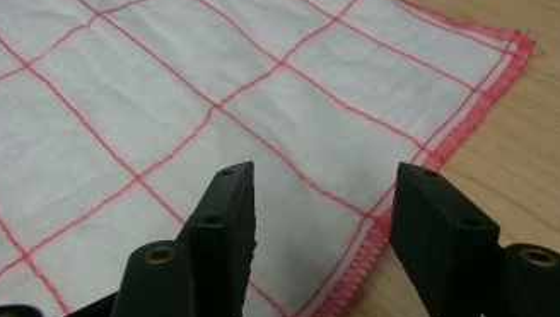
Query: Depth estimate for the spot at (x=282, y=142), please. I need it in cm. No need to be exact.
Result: Roughly 17 cm from the viewpoint.
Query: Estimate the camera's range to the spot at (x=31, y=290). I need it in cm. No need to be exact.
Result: I'd estimate 13 cm.
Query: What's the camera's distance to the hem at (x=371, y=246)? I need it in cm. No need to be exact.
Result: Looks like 14 cm.
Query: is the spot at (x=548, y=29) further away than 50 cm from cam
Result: Nope.
